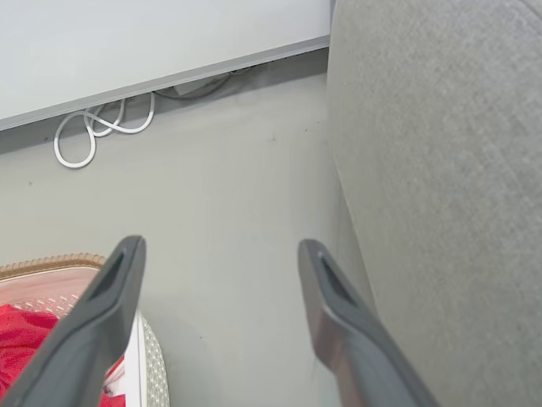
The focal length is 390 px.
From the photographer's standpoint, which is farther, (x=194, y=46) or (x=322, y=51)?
(x=322, y=51)

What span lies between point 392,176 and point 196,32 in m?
0.470

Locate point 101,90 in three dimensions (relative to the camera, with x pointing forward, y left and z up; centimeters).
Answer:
(62.3, 28.1, 18.7)

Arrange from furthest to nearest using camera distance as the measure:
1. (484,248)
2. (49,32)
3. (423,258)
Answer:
(49,32)
(423,258)
(484,248)

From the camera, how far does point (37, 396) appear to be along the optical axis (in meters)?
0.056

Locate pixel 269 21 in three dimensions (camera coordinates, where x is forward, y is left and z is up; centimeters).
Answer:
(60.5, 0.5, 27.5)

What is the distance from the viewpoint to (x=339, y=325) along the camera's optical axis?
0.256ft

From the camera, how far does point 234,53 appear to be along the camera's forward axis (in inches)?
24.86

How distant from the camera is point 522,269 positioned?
0.440 ft

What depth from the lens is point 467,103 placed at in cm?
16.8

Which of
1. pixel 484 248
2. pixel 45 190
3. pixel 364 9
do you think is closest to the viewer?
pixel 484 248

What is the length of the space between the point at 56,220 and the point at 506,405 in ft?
1.954

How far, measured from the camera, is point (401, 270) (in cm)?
23.4

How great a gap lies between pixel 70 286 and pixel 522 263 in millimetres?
350

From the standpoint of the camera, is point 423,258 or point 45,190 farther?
point 45,190

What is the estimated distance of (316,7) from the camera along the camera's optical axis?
60.6cm

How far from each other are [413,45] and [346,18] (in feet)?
0.409

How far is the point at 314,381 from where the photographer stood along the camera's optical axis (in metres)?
0.386

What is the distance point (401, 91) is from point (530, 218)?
0.350ft

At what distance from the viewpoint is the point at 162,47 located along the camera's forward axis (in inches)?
23.46

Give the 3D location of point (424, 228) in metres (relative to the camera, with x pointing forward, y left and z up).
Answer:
(0.198, -0.074, -0.012)

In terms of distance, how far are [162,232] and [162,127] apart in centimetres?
23.3
